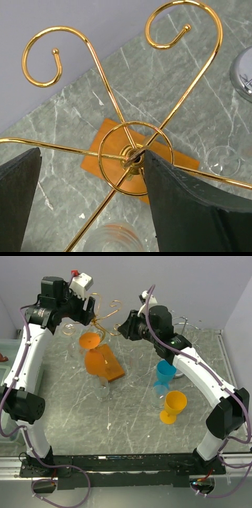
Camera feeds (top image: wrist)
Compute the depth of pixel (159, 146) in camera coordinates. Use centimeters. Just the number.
47.9

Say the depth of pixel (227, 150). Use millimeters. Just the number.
494

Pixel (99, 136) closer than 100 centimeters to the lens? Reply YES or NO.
YES

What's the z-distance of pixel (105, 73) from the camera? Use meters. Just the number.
0.551

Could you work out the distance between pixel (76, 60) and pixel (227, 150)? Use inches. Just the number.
14.9

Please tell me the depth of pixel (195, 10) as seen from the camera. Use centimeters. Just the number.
58.9

